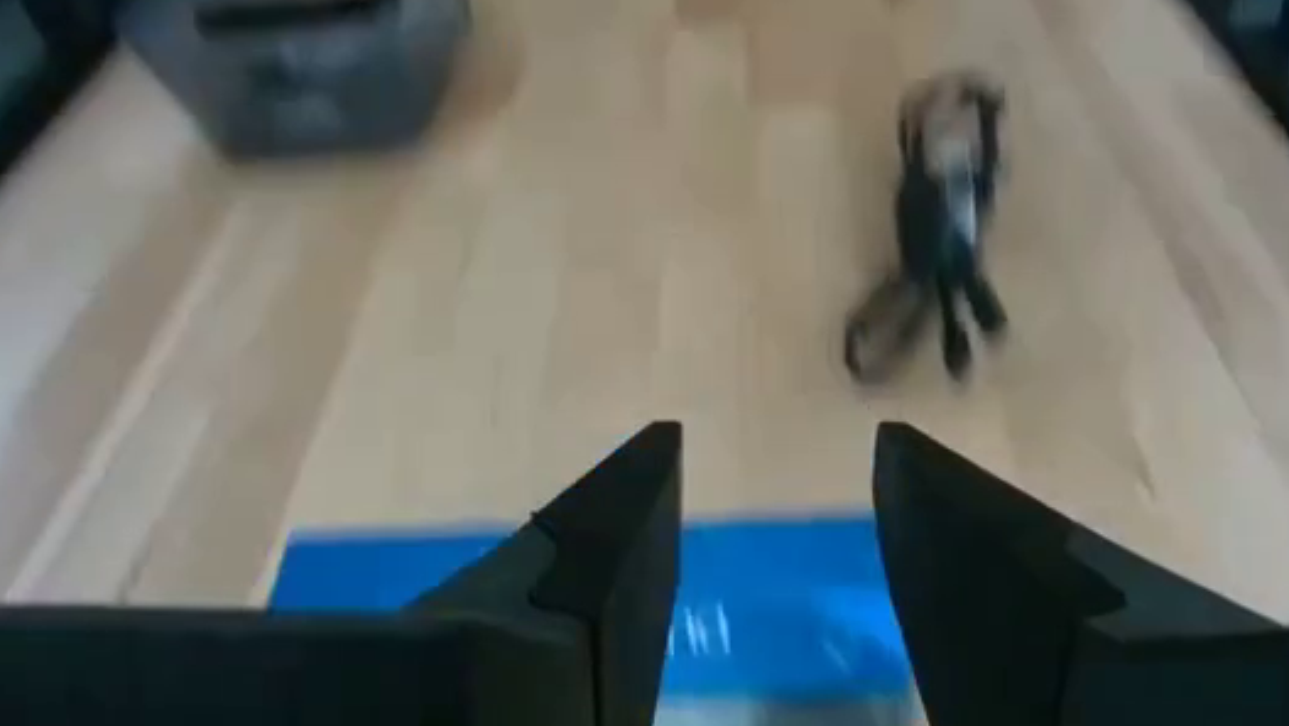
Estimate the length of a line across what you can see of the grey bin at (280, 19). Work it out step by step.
Physical size ~ 19.9 cm
Edge pixels: (123, 31), (466, 6)
Size in the image = sqrt((466 - 123)**2 + (31 - 6)**2) = 344 px
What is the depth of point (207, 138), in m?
0.453
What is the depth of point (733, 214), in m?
0.408
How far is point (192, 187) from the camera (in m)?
0.453
